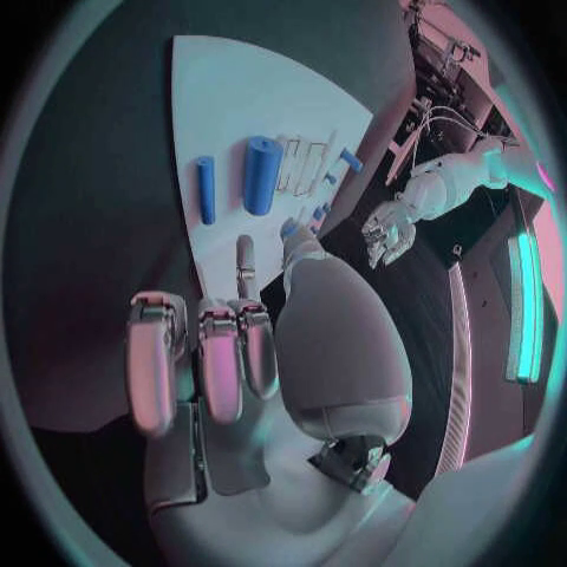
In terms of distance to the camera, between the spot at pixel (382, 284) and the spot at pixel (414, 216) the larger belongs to the spot at pixel (382, 284).
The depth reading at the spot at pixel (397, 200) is 12.4 in.
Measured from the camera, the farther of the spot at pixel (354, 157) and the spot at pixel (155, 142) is the spot at pixel (354, 157).
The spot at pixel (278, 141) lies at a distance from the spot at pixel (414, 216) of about 13.6 in.
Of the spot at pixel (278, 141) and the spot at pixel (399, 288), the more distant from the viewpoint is the spot at pixel (399, 288).
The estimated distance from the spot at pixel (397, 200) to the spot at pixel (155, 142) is 18.1 in.
